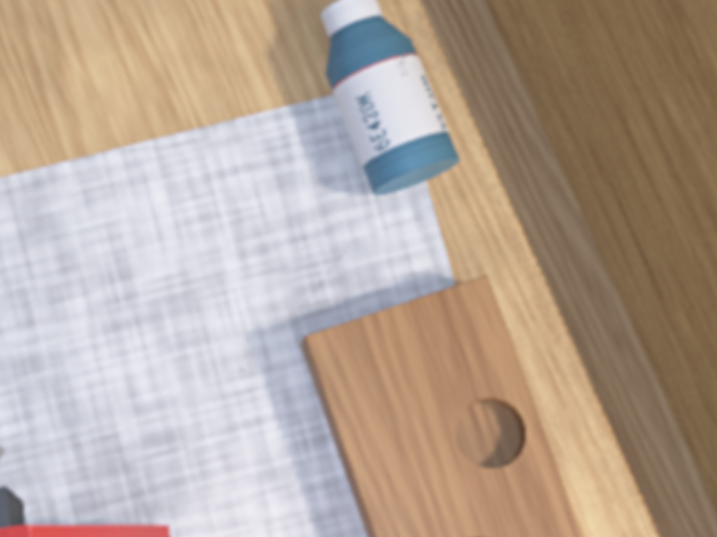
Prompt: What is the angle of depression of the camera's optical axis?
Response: Approximately 78 degrees

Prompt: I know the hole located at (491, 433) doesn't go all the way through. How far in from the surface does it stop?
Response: Approximately 1.5 centimeters

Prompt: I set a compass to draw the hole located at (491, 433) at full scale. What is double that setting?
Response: Approximately 3.5 centimeters

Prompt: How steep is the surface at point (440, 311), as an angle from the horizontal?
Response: Approximately 0 degrees

